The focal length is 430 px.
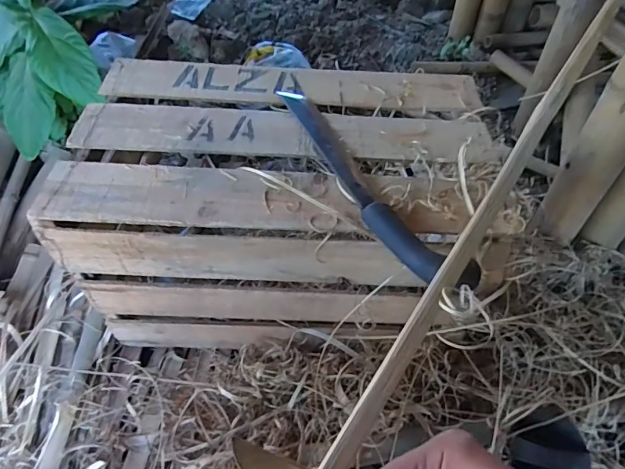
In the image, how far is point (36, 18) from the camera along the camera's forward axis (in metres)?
0.837

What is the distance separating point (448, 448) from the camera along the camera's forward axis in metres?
0.214

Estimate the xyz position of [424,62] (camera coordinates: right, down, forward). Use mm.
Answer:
(354, -545, 1366)

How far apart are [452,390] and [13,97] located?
3.309 feet

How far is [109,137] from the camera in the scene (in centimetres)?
59.0

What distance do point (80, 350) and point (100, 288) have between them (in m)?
0.237

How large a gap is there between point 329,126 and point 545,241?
1.700 feet

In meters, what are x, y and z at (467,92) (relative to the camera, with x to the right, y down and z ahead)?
(0.245, -0.225, 0.684)

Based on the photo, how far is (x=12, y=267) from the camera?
2.843 ft

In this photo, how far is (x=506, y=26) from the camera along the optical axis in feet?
4.607

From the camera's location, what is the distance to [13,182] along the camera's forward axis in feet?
3.086

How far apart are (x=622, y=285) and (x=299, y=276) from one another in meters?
0.706

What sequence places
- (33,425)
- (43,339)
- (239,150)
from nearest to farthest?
(239,150) < (33,425) < (43,339)

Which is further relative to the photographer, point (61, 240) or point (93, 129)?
point (93, 129)

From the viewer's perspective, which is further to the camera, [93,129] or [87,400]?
[87,400]

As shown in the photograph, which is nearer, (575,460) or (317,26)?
(575,460)

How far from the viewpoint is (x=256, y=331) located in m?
0.733

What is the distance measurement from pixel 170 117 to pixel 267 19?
1035 mm

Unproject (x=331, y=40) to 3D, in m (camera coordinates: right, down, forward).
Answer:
(0.063, -0.654, 1.447)

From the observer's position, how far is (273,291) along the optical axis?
0.610 meters

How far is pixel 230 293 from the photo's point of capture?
2.006ft

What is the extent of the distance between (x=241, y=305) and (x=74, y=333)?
14.76 inches

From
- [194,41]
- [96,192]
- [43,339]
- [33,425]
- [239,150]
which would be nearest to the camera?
[96,192]
